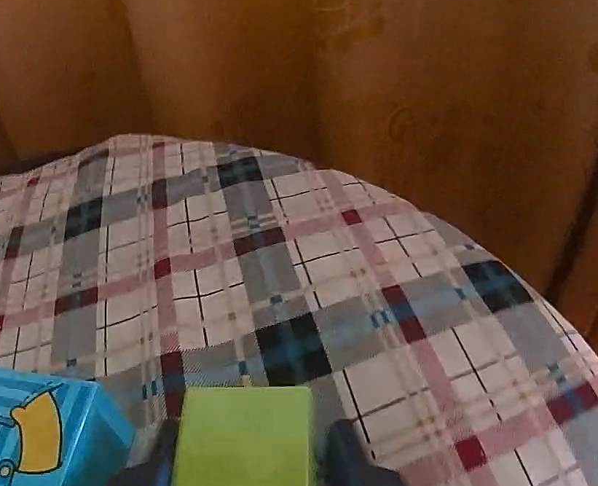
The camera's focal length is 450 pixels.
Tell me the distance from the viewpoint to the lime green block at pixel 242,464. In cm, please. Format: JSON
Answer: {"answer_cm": 9}
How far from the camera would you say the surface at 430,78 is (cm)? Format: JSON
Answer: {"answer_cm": 31}
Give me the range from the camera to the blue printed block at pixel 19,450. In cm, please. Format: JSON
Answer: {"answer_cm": 9}
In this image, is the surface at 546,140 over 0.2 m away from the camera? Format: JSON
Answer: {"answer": true}
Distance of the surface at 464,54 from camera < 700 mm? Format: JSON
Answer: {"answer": true}
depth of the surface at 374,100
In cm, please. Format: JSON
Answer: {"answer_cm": 30}
